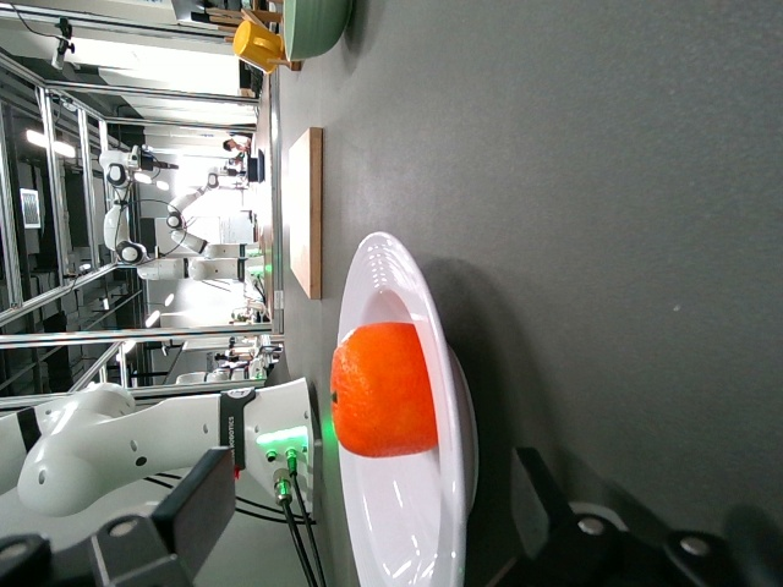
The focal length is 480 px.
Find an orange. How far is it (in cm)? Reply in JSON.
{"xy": [382, 394], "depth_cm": 21.3}
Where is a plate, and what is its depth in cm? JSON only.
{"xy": [409, 502], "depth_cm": 27.3}
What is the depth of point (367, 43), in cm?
39.4
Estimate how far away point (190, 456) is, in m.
0.698
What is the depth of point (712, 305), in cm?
10.9
